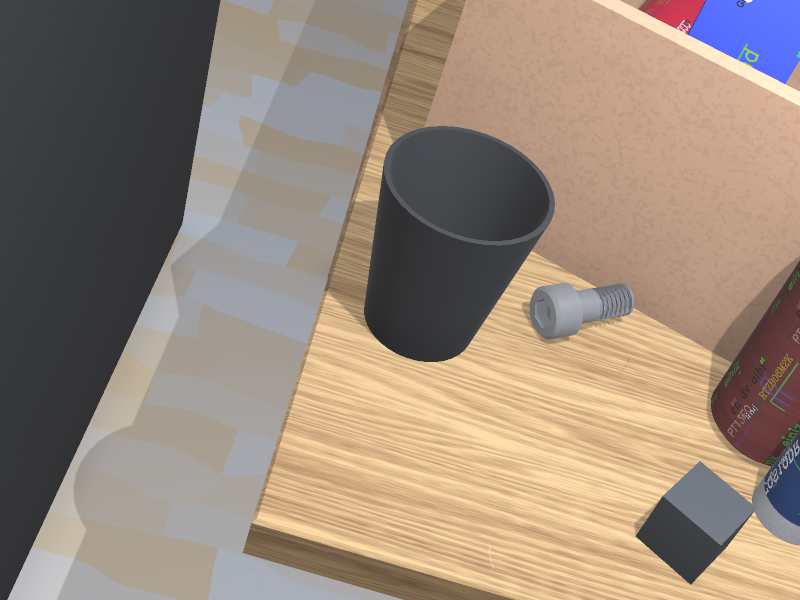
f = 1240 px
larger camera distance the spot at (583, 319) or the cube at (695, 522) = The spot at (583, 319)
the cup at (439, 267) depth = 620 millimeters
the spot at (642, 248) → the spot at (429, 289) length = 162 millimeters
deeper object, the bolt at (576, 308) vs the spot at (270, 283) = The spot at (270, 283)
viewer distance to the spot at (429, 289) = 634 millimeters
